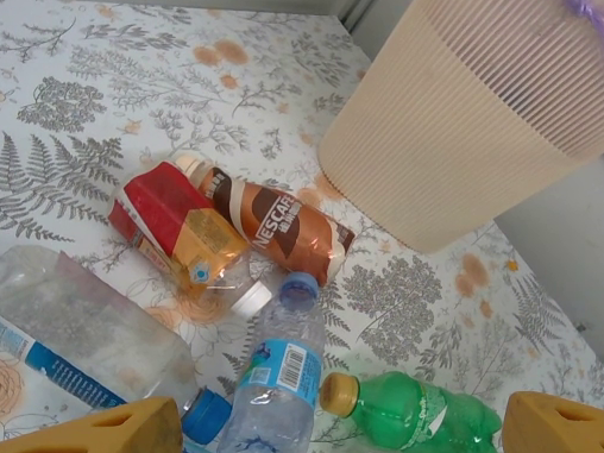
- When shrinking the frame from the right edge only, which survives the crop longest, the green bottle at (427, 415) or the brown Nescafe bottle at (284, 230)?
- the brown Nescafe bottle
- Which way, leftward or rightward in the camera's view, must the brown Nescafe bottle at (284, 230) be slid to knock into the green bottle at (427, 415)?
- rightward
